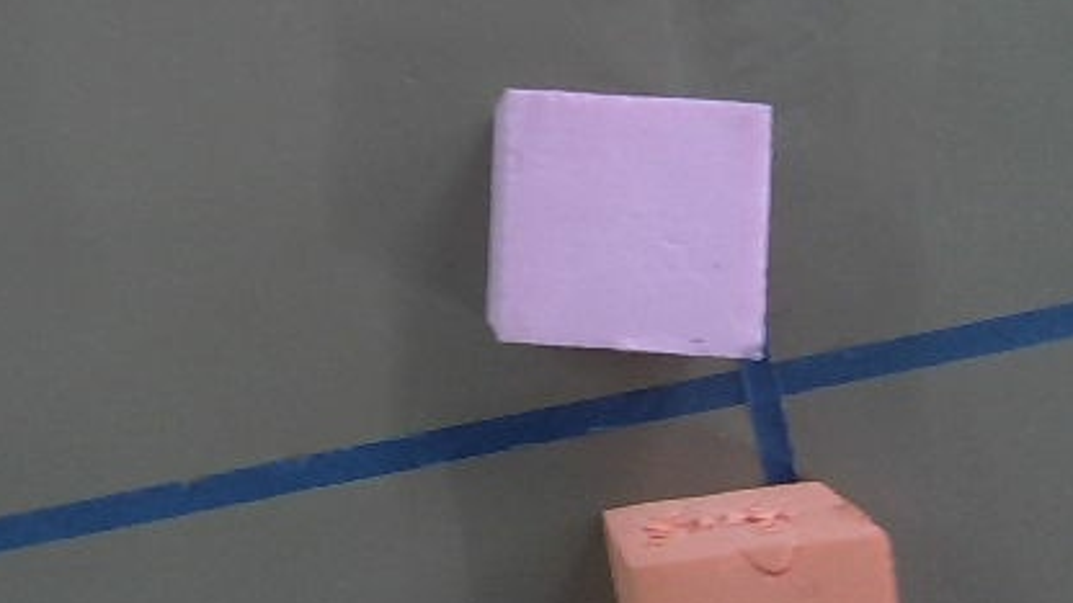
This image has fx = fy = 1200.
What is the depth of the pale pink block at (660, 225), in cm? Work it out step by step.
Real size ≈ 6.4 cm
Endpoints: (493, 216), (766, 231)
Apparent size = √((766 − 493)² + (231 − 216)²) = 273 px
Distance from the camera = focal length × real size ÷ apparent size = 1200 × 6.4 ÷ 273 = 28.1 cm
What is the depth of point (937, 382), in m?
0.340
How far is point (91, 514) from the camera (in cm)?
34.1
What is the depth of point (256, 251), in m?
0.341
